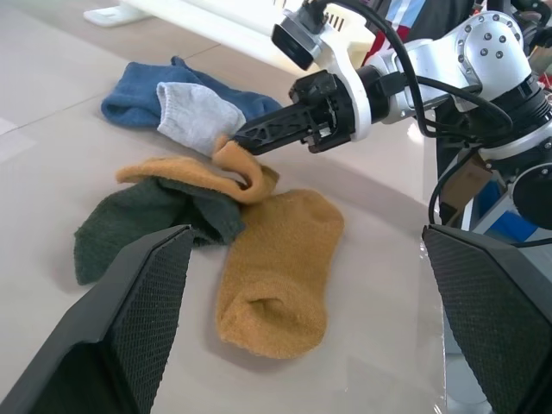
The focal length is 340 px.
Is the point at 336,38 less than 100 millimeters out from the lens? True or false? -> False.
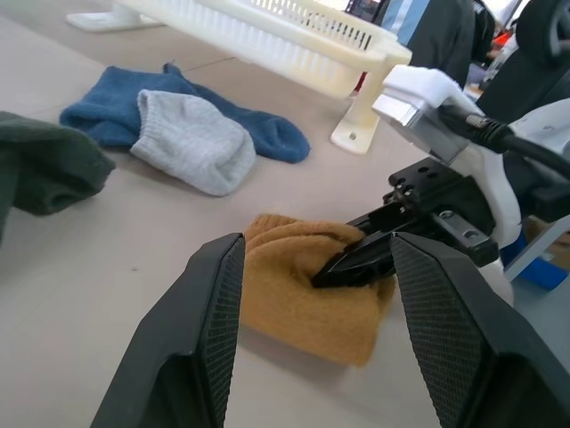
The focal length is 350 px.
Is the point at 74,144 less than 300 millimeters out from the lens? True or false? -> True.
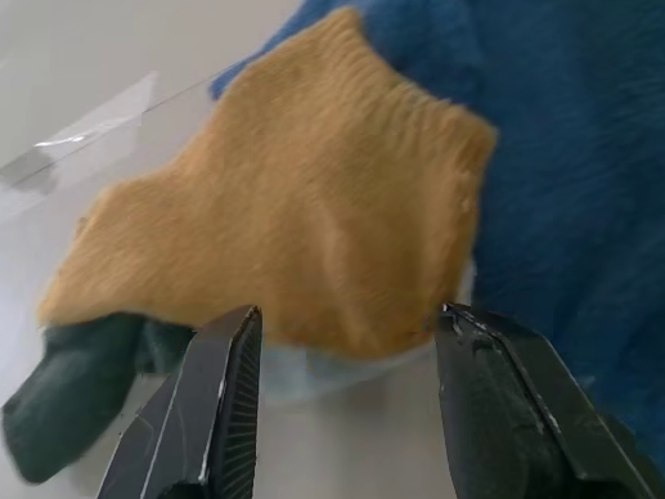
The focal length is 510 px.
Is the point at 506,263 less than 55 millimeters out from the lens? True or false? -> False.
